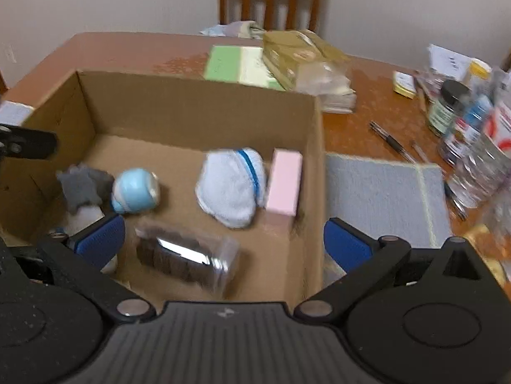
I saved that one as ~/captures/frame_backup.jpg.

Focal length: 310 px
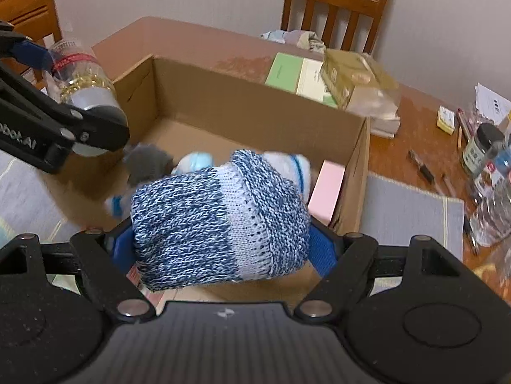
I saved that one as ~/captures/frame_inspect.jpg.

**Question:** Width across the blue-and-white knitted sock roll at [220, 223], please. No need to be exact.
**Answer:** 5 cm.

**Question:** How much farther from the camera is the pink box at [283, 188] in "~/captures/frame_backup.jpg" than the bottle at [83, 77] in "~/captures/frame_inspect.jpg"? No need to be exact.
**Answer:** 12 cm.

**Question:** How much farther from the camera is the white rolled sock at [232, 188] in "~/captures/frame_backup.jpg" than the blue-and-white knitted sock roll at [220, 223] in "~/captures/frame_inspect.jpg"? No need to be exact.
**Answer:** 19 cm.

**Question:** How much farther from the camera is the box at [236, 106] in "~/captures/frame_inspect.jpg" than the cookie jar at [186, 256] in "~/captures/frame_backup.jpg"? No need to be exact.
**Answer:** 15 cm.

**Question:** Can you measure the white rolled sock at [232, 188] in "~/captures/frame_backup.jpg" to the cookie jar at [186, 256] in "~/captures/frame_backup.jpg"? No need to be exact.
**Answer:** 9 cm.

